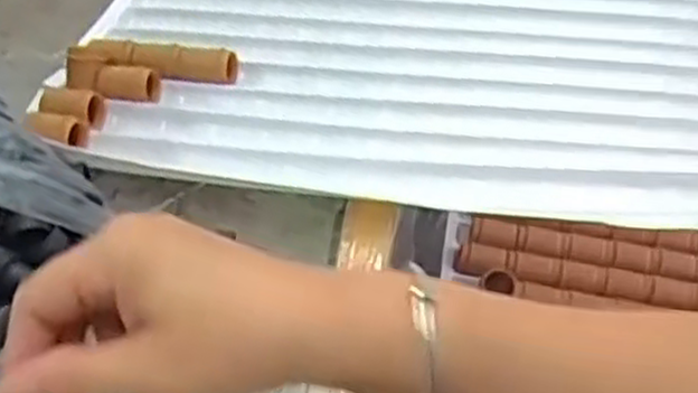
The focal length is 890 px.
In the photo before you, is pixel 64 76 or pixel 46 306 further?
pixel 64 76

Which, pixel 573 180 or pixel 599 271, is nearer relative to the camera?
pixel 573 180

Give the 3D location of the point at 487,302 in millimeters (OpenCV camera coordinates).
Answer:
(52, 40, 335)

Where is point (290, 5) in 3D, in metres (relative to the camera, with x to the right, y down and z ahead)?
(-0.044, -0.143, 0.669)

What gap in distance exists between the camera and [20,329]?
0.319 metres

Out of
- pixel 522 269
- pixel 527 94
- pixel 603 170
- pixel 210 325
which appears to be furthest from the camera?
pixel 522 269

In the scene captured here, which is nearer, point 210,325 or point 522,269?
point 210,325

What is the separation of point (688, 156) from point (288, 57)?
0.893ft

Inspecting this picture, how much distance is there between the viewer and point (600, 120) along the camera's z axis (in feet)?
1.782

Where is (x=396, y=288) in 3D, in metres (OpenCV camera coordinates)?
(0.017, 0.033, 0.325)

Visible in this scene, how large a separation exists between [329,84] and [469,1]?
137 millimetres

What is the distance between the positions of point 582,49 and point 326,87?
176 mm

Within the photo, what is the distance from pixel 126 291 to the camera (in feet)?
1.013

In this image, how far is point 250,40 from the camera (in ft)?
2.079

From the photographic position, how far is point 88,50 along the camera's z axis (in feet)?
1.940

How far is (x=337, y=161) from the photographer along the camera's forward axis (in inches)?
20.70

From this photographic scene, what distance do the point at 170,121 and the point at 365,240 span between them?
0.159 metres

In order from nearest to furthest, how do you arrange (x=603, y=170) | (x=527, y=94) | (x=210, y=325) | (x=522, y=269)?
(x=210, y=325), (x=603, y=170), (x=527, y=94), (x=522, y=269)

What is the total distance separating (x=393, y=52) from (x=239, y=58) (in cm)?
10.6

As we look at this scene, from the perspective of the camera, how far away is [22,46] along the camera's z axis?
0.649m

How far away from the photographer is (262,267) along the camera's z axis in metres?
0.320

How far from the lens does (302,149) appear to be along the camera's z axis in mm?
539

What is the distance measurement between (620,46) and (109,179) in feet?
1.136
